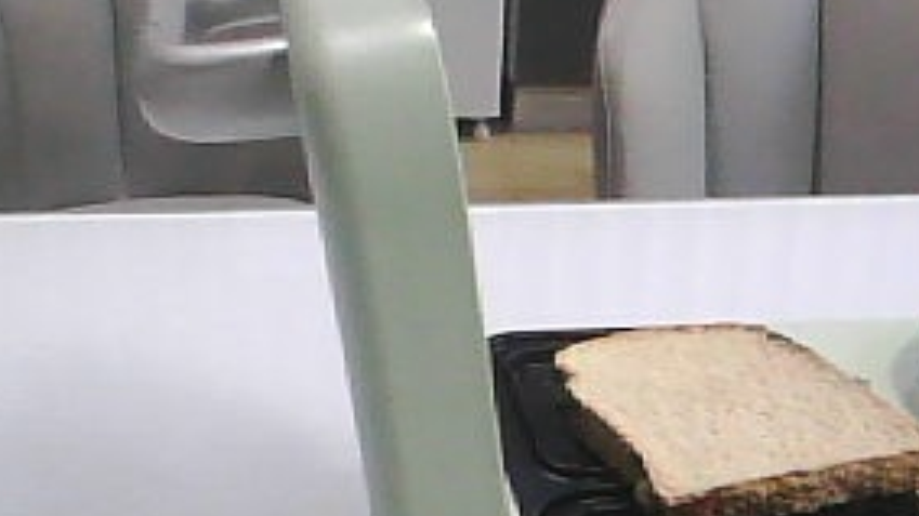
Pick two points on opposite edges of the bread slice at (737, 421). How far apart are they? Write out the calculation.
Real size ≈ 11.0 cm
Edges: (585, 434), (896, 408)
Apparent size = √((896 − 585)² + (434 − 408)²) = 312 px
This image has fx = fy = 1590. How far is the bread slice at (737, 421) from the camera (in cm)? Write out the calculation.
Depth = focal length × real size ÷ apparent size = 1590 × 11.0 ÷ 312 = 56.1 cm
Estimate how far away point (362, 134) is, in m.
0.316
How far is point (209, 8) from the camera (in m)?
0.458
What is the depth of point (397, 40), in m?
0.322
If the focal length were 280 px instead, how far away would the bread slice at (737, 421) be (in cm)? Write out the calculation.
Depth = focal length × real size ÷ apparent size = 280 × 11.0 ÷ 312 = 9.9 cm
